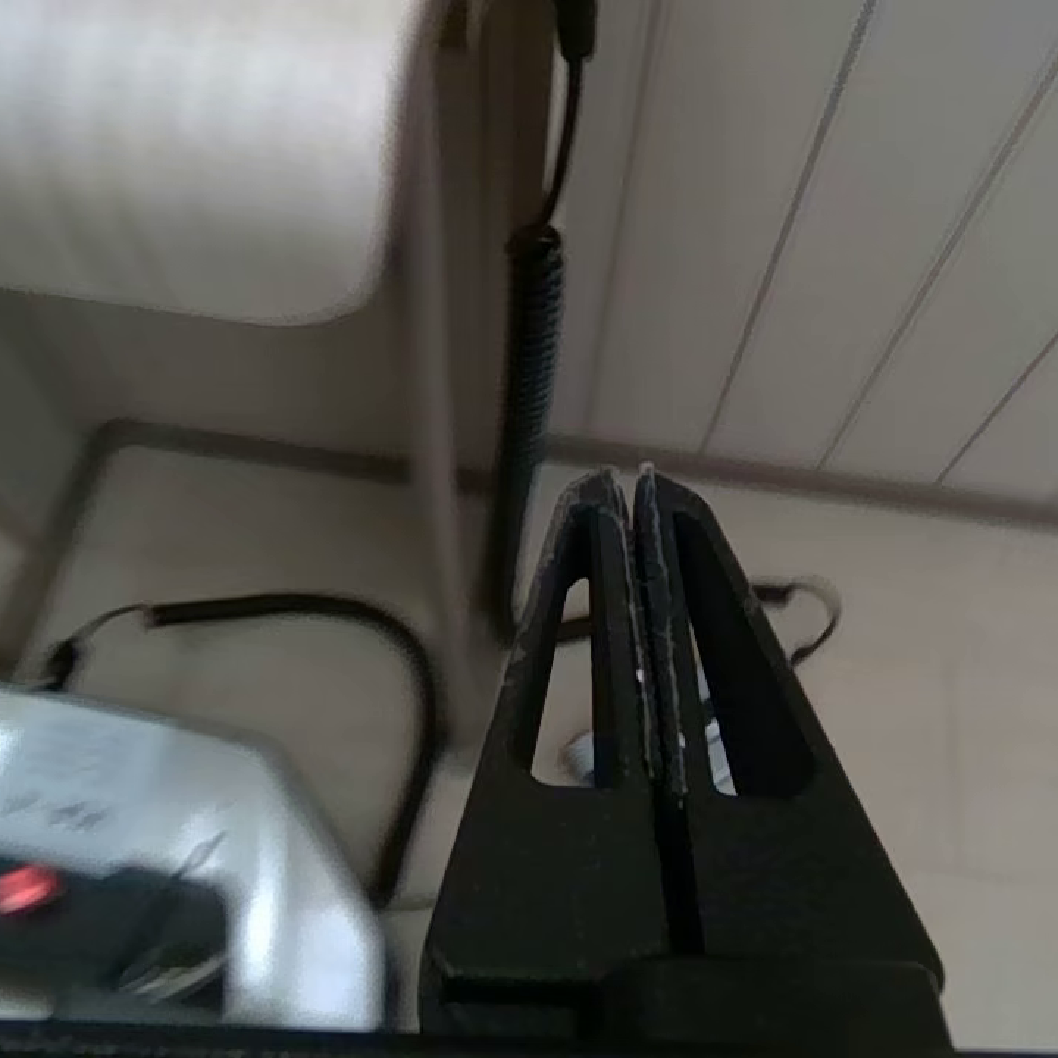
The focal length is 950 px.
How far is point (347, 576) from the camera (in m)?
0.962
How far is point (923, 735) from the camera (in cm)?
88.7
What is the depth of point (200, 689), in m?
0.922
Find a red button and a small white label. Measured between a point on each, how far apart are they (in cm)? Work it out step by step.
Red button: pixel (30, 886), depth ≈ 61.5 cm
Small white label: pixel (68, 791), depth ≈ 66.0 cm
Gap across the image ≈ 5.1 cm
Depth gap = 66.0 - 61.5 = 4.5 cm
Straight-line distance = √(gap across the image² + depth gap²) = √(5.1² + 4.5²) = 6.8 cm
